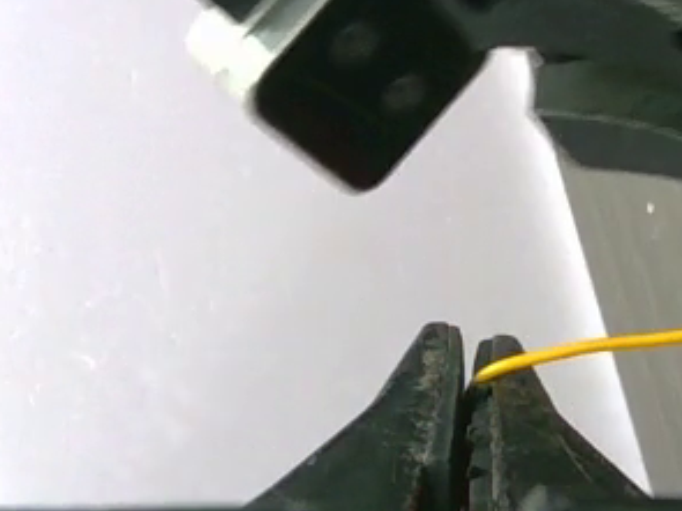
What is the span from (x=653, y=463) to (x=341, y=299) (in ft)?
0.853

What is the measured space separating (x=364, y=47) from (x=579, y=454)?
3.93 inches

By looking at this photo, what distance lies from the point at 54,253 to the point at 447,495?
679 mm

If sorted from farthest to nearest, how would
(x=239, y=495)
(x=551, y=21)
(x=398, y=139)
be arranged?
(x=239, y=495), (x=398, y=139), (x=551, y=21)

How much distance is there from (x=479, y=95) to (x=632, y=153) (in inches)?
28.39

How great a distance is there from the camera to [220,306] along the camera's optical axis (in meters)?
0.741

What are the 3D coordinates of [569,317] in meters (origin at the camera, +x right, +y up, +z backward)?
(0.185, -0.050, -0.789)

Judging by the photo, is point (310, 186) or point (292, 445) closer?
point (292, 445)

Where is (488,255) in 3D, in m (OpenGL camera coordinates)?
(0.121, 0.000, -0.799)

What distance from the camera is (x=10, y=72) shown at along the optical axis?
0.787m

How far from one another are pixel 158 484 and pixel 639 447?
341mm

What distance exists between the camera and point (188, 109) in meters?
0.802

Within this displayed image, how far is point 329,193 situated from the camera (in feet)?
2.612

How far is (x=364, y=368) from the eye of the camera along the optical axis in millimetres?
739

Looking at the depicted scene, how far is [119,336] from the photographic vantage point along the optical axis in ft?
2.357

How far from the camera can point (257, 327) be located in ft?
2.425

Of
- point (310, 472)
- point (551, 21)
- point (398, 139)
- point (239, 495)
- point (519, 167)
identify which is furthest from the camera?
point (519, 167)

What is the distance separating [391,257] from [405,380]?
2.170 ft

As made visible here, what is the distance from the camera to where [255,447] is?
0.703 m

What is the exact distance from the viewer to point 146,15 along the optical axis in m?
0.829

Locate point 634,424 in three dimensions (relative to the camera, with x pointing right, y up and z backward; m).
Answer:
(0.219, -0.126, -0.725)

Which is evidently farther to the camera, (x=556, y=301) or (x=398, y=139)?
(x=556, y=301)

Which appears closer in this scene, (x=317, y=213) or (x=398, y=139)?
(x=398, y=139)
